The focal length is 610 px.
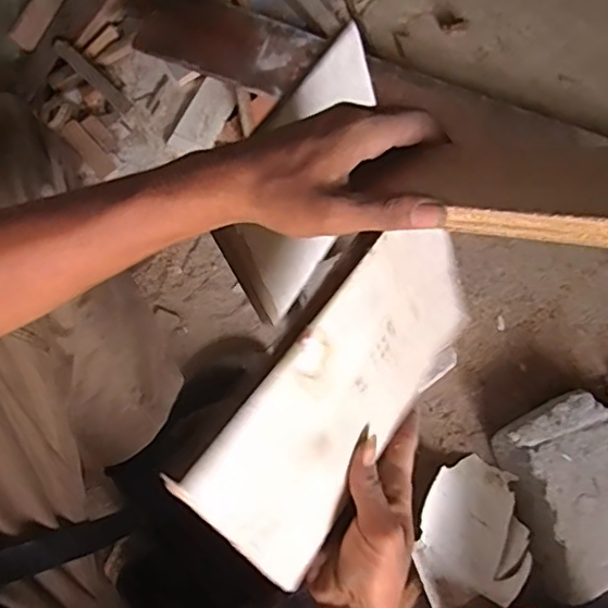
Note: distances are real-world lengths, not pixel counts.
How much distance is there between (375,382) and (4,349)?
265mm

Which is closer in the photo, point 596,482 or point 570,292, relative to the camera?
point 596,482

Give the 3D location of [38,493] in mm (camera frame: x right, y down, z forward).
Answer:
(-195, 139, 420)

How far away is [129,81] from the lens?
0.889 m

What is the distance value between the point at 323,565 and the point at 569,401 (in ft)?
1.567

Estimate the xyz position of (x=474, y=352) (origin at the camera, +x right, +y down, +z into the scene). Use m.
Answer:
(0.222, 0.068, 0.839)

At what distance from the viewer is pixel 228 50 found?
2.825 feet

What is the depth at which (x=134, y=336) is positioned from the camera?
23.22 inches

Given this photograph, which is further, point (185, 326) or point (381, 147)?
point (185, 326)

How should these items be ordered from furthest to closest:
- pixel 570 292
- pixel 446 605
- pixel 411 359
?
pixel 570 292 > pixel 446 605 > pixel 411 359

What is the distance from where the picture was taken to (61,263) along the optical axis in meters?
0.333

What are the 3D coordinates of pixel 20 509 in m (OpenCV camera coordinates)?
(-0.204, 0.148, 0.410)

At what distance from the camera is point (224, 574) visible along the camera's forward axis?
2.159 ft

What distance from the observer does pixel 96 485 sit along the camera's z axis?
0.598m

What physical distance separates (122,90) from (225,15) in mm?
180

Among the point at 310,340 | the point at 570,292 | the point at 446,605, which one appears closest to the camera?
the point at 310,340

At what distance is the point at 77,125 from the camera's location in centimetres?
84.9

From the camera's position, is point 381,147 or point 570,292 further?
point 570,292

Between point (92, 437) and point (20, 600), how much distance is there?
211 mm

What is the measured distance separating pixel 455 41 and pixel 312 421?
31.36 inches

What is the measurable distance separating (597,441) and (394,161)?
0.546 meters

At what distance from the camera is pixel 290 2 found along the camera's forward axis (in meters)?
0.961

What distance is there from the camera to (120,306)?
1.903 feet
